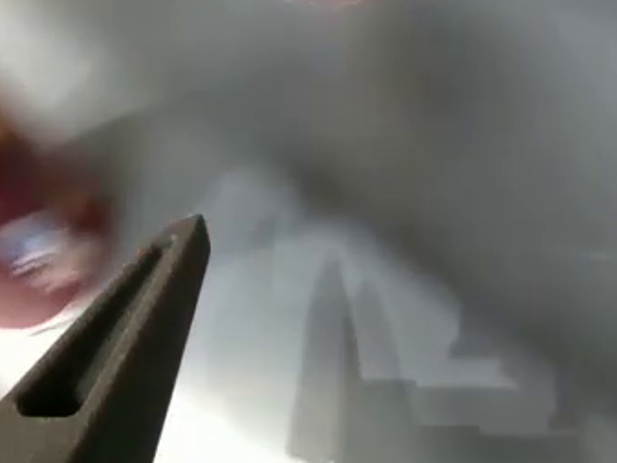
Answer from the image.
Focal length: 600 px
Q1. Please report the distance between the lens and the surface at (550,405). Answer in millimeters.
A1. 199 mm

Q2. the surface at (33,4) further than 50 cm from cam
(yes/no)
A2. No

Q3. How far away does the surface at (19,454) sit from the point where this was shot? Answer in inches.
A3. 3 in

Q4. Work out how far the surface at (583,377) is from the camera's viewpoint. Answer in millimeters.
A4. 201 mm

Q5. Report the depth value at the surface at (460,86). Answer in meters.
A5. 0.26 m

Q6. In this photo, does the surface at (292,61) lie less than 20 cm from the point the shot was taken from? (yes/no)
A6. No

